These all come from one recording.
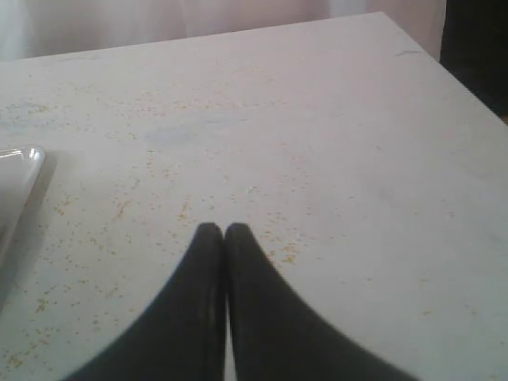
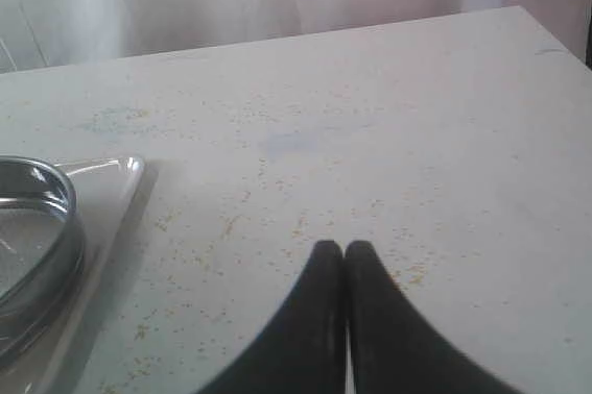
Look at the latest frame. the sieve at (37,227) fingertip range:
37 cm
